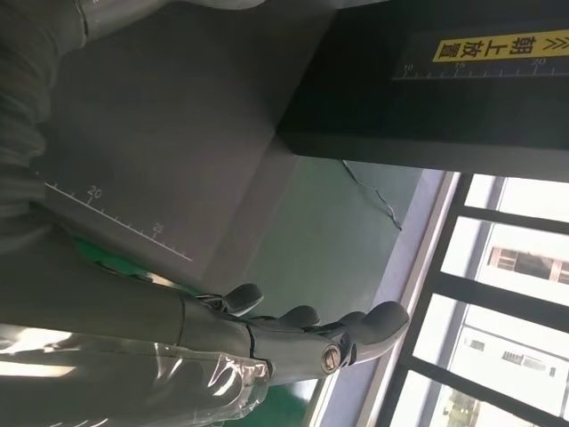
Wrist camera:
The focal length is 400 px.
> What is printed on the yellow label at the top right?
Black Chinese characters and chevron arrows
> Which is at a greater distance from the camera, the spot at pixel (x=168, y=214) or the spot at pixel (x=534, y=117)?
The spot at pixel (x=168, y=214)
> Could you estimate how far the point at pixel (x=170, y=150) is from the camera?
29.1 cm
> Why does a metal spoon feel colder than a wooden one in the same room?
Metal conducts heat away from your hand faster than wood does.
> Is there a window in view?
Yes, on the right side.
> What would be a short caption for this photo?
Robot hand beside dark surfaces near a window
